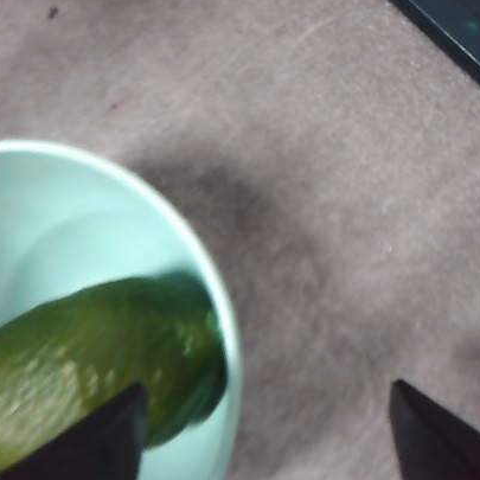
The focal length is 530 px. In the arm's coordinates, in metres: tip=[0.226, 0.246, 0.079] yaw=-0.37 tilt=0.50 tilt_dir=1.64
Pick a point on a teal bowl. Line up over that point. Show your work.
Teal bowl: at (0, 228)
Where the gripper would land: (305, 373)
Gap right in the picture ≈ -0.090 m
Gap up in the picture ≈ 0.044 m
Picture right, in the arm's axes = (cos(yaw), sin(yaw)) = (cos(-0.37), sin(-0.37)) = (0.932, -0.362)
Picture up, in the arm's axes = (-sin(yaw), cos(yaw)) = (0.362, 0.932)
Move = gap right × picture right + gap up × picture up = -0.090 × (0.932, -0.362) + 0.044 × (0.362, 0.932) = (-0.068, 0.074) m
New position = tip + move = (0.226, 0.246) + (-0.068, 0.074) = (0.158, 0.320) m
Length of the move = √((-0.068)² + 0.074²) = 0.100 m
Already lined up (within 0.02 m)? 0.100 ≥ 0.02, so no
